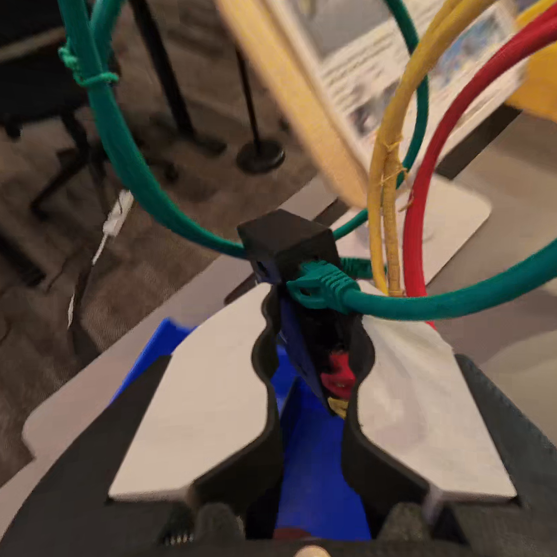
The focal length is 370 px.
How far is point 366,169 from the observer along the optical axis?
33.8 cm

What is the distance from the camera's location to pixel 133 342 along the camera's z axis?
0.491m

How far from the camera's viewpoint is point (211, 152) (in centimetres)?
201.5

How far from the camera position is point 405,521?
0.169 feet

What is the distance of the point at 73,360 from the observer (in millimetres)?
1368

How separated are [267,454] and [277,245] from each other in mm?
79

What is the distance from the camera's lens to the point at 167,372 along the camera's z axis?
0.088 m

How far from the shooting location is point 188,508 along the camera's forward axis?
0.196 ft

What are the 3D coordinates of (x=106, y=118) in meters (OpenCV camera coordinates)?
(-0.044, -0.041, 0.107)

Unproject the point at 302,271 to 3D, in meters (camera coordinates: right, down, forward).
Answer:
(0.010, -0.002, 0.131)

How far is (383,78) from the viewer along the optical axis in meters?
0.355

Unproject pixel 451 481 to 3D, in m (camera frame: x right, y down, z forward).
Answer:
(0.030, 0.035, 0.057)

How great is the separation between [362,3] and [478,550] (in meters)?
0.416

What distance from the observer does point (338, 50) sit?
0.336 meters
